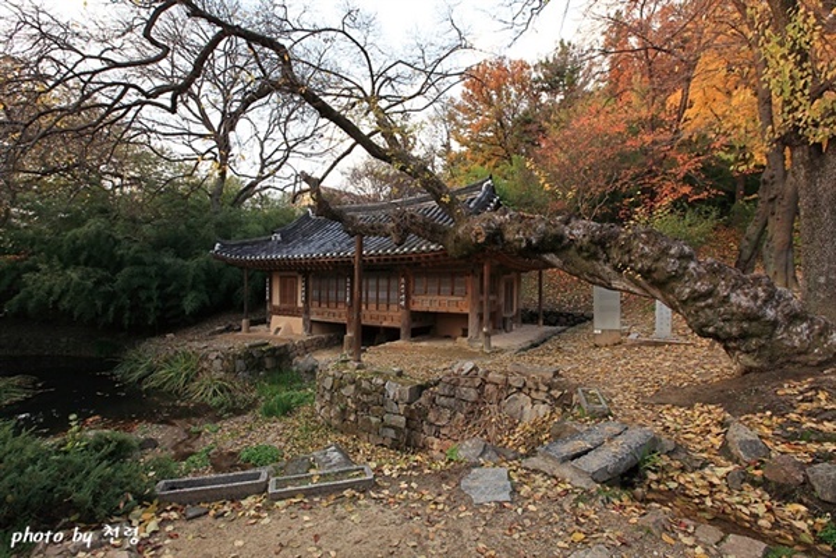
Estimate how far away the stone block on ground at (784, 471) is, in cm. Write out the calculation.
Edges: (762, 471), (804, 471)
True size ≈ 32.0 cm
Size in the image = 804 - 762 = 42 px
Focal length ≈ 410 px
Depth = focal length · true size / size in the image = 410 · 32.0 / 42 = 312.4 cm
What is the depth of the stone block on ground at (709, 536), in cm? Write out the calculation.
Edges: (695, 528), (723, 537)
True size ≈ 18.7 cm
Size in the image = √((723 - 695)² + (537 - 528)²) = 29 px
Depth = focal length · true size / size in the image = 410 · 18.7 / 29 = 264.4 cm
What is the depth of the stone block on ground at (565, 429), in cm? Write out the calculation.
Edges: (549, 433), (584, 426)
True size ≈ 39.0 cm
Size in the image = √((584 - 549)² + (433 - 426)²) = 36 px
Depth = focal length · true size / size in the image = 410 · 39.0 / 36 = 444.2 cm
